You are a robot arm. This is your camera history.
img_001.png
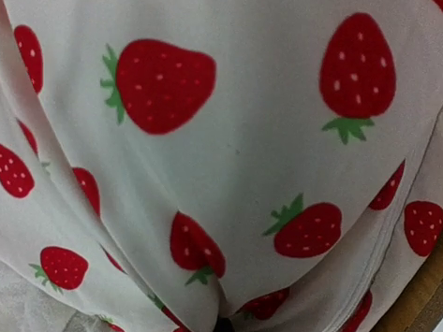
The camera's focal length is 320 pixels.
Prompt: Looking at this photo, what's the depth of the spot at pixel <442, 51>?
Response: 7.3 centimeters

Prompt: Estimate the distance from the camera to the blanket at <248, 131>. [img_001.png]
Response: 7.5 centimeters

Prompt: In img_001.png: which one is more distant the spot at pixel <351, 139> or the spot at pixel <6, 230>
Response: the spot at pixel <6, 230>

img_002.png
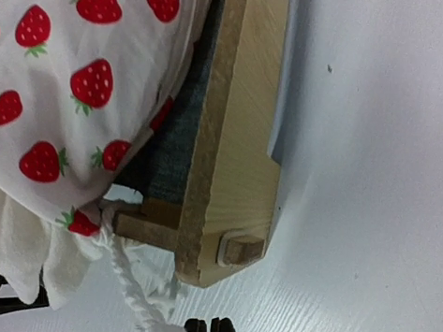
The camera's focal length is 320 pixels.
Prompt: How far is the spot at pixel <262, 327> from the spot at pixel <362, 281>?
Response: 7.4 centimeters

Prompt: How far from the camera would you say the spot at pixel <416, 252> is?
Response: 17.1 centimeters

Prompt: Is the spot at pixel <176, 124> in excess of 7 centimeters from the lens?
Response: yes

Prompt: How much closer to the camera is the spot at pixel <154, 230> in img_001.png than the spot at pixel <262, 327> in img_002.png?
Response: 11.7 centimeters

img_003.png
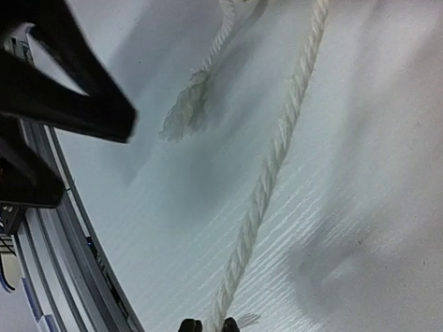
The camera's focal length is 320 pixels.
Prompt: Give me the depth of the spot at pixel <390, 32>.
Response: 12.0 centimeters

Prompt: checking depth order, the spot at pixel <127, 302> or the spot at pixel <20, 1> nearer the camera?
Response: the spot at pixel <20, 1>

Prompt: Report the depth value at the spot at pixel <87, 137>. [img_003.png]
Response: 23.3 centimeters

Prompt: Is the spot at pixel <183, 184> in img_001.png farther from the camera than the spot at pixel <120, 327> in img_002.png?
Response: no

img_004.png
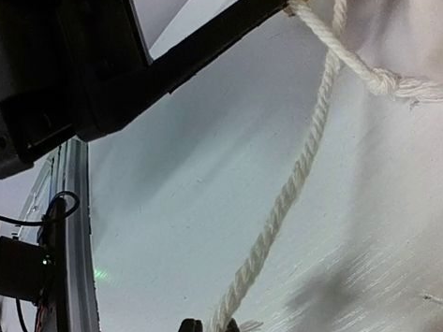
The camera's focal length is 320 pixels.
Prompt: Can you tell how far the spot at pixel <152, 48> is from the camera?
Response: 35.7 centimeters

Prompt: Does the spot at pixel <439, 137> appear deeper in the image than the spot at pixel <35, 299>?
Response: no

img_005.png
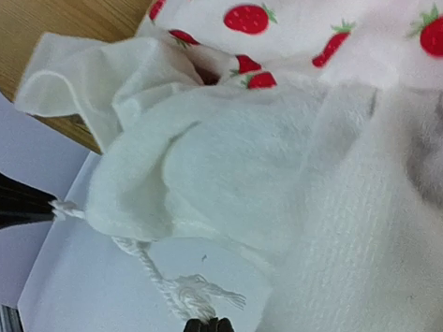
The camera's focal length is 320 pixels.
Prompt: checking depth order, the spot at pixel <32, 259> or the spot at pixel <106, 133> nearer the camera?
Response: the spot at pixel <106, 133>

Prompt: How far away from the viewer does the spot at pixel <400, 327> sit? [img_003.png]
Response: 10.3 centimeters

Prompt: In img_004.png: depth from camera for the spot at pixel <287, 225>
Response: 14.1 centimeters

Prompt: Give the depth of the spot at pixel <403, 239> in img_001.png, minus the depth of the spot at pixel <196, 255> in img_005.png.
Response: -13.6 centimeters

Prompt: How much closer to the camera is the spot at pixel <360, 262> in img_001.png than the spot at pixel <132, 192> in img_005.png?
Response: 3.2 centimeters

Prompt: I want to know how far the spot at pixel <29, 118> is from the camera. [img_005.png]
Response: 38.8 centimeters

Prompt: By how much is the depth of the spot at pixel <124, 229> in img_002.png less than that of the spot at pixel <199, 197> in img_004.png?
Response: 7.2 centimeters

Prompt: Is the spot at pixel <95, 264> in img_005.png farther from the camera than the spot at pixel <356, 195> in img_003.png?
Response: yes

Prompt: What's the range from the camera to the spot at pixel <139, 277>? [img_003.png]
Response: 18.4 centimeters

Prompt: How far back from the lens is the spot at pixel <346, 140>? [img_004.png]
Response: 13.4 centimeters

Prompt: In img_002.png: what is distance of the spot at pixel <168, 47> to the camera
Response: 12.1 centimeters

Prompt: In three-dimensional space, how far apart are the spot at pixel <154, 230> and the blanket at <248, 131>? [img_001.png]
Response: 3.5 centimeters

